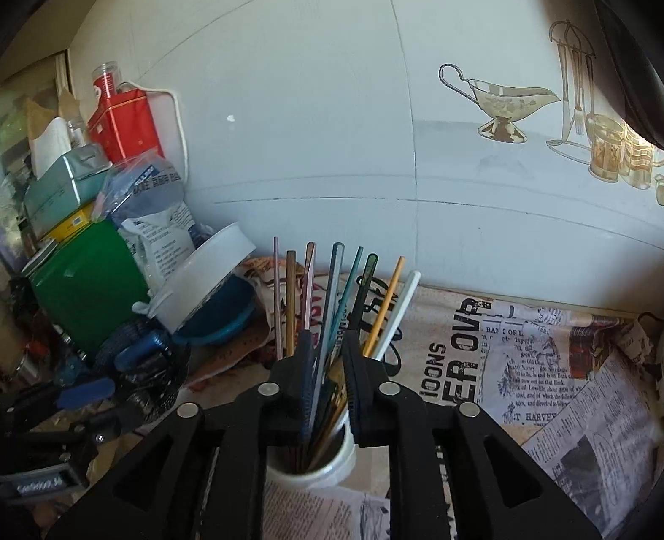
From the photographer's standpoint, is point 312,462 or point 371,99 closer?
point 312,462

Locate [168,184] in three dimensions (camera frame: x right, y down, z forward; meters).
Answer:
(-0.244, -0.130, 0.320)

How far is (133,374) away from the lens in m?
0.270

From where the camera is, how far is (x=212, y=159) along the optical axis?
35.7 cm

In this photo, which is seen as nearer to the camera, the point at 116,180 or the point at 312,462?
the point at 312,462

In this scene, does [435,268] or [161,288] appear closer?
[161,288]

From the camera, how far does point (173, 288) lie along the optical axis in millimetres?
263

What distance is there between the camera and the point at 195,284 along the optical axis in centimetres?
27.3

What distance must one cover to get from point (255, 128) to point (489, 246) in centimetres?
34.0

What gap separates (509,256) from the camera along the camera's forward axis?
27.8 centimetres

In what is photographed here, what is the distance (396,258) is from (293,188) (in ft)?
0.560

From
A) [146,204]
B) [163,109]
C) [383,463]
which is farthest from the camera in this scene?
[163,109]

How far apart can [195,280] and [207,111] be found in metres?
0.250

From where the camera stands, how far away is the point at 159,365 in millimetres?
287

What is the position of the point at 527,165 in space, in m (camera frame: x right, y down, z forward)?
(0.213, -0.113, 0.206)

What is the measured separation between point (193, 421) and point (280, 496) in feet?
0.800

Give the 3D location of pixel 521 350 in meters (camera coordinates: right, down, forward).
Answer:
(0.267, 0.110, 0.282)

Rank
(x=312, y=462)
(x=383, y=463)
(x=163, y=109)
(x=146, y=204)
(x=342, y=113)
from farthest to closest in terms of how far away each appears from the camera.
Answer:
(x=163, y=109), (x=146, y=204), (x=342, y=113), (x=383, y=463), (x=312, y=462)

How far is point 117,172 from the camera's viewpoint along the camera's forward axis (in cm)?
27.6

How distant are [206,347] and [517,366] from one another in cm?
44.6

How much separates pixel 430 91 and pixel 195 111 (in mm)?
330

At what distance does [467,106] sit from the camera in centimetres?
19.9

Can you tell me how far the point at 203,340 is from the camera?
0.322 m
